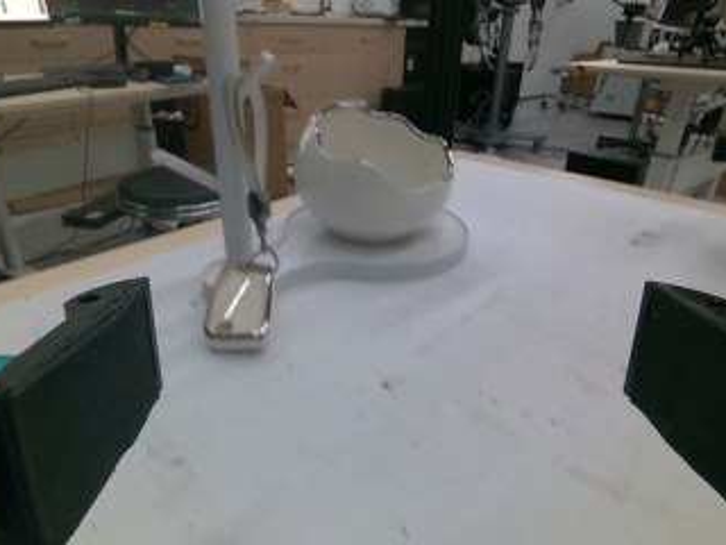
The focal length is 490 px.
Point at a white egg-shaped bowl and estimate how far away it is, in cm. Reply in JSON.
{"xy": [384, 187], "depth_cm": 36.7}
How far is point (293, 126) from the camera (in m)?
3.04
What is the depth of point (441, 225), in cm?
46.1
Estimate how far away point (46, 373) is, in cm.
6.0
